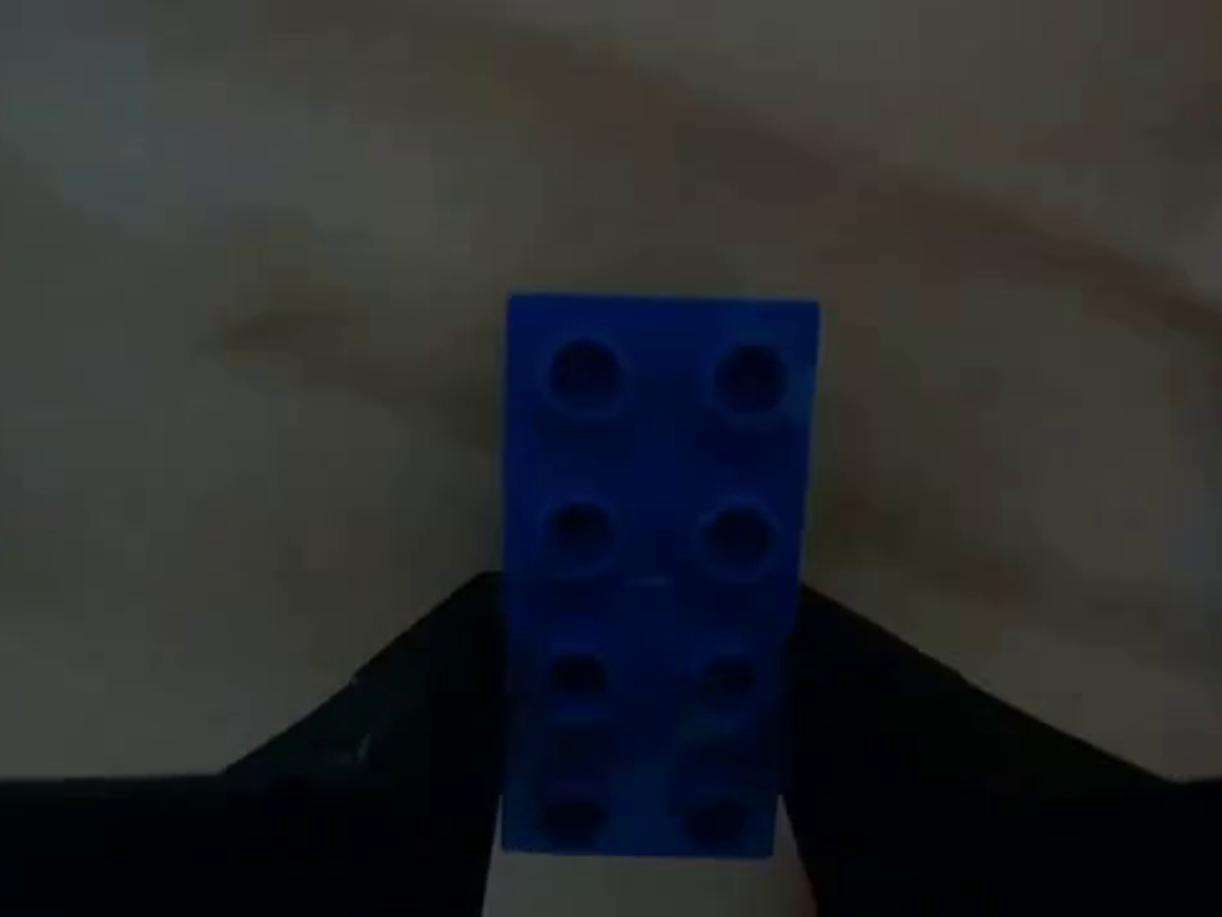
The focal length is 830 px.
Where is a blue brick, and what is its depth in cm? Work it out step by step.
Position in the image: (658, 383)
Opposite edges: (505, 571), (798, 580)
Span in pixels = √((798 − 505)² + (580 − 571)²) = 293 px
Real span ≈ 3.2 cm
Distance = focal length × real span / span in pixels = 830 × 3.2 / 293 = 9.1 cm
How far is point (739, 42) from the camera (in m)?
0.099
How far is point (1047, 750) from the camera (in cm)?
6.2
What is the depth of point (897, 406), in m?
0.109
